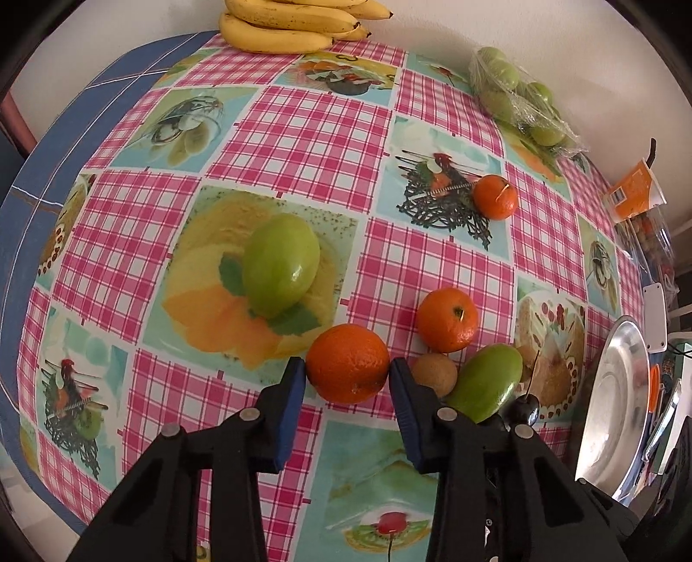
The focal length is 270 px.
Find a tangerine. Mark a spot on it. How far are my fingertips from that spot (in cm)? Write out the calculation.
Where the fingertips would meet: at (344, 366), depth ≈ 13.1 cm
Tangerine: at (347, 362), depth ≈ 11.0 cm
Ahead = object depth - fingertip depth = 11.0 - 13.1 = -2.1 cm
Right of the fingertips ≈ 0.1 cm
Down from the fingertips ≈ -0.7 cm
Distance = √(ahead² + right² + down²) = √((-2.1)² + 0.1² + (-0.7)²) = 2.2 cm
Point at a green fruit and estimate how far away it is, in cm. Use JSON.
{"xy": [488, 377], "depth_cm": 12.4}
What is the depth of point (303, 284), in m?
0.130
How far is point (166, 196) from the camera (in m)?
0.150
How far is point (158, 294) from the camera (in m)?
0.136
